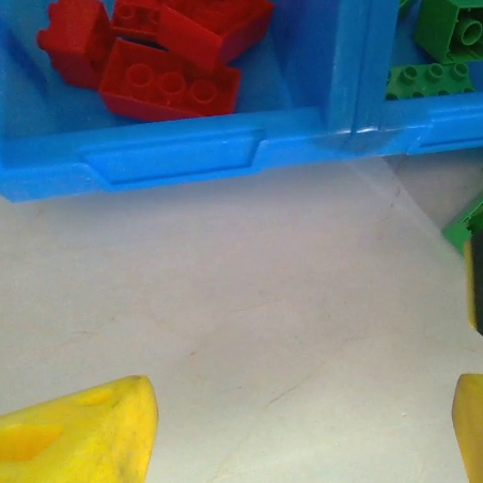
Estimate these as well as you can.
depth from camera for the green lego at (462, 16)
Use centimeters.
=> 23.6 cm.
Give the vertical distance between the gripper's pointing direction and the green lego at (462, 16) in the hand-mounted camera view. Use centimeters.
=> 8.4 cm up.
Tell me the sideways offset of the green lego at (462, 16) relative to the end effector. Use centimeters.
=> 9.0 cm right.
